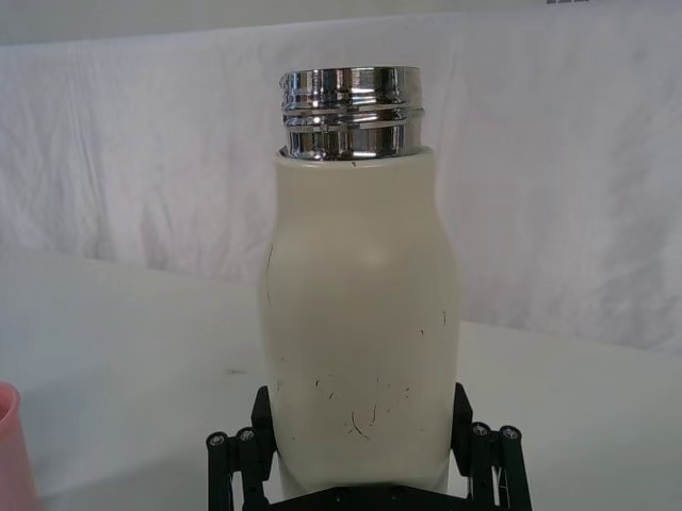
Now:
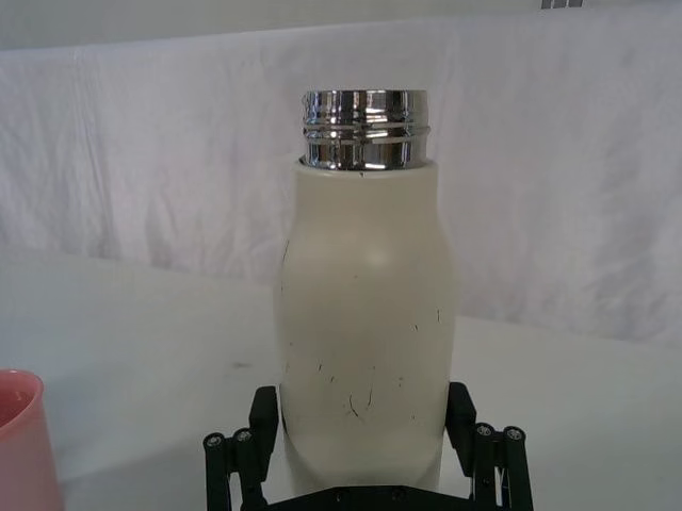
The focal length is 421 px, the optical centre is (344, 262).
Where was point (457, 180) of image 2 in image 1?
[459, 181]
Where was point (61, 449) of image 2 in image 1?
[42, 461]
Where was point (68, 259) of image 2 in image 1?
[62, 259]
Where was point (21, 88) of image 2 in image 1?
[15, 85]
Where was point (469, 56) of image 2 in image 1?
[472, 54]
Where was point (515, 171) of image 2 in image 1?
[519, 172]
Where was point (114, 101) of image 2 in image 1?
[109, 99]
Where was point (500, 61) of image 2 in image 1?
[504, 58]
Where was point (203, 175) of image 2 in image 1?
[199, 174]
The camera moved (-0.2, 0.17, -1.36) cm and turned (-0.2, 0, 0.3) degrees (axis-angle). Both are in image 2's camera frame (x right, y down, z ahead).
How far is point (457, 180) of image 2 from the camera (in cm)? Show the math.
Match in image 1: (459, 181)
Lens distortion: small
Without the rotation = (459, 181) rotated by (0.2, 0, -0.3) degrees = (459, 179)
Shift in x = 459 − 457 = 2 px, too small to triangulate
Depth ≈ 47.3 cm
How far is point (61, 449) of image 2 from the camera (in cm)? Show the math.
Match in image 1: (42, 461)
Lens distortion: small
Without the rotation = (42, 461) rotated by (0.2, 0, -0.3) degrees = (44, 461)
Shift in x = 44 − 61 = -17 px
Pixels from centre = 44 − 344 = -300 px
Depth = (focal length × move right − pixels from centre × move ahead) ÷ shift = (421 × (-0.2) − (-300) × (-1.36)) ÷ (-17) = (-84.2 − 408) ÷ (-17) = -492.2 ÷ (-17) = 29.0 cm
